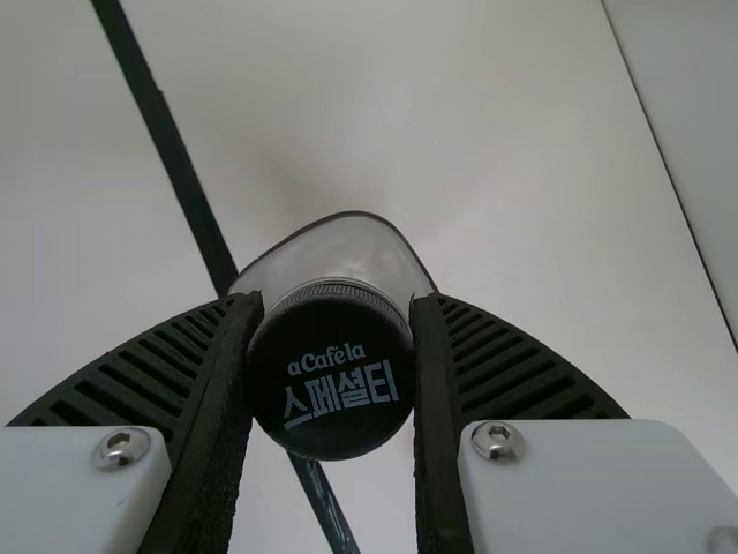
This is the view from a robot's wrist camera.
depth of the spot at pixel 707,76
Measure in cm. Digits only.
25.4

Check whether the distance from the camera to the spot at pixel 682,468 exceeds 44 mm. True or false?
True

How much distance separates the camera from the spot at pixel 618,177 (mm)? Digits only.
309

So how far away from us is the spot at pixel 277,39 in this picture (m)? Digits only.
0.304

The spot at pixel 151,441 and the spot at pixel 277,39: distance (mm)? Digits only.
303

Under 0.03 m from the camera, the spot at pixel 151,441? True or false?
False

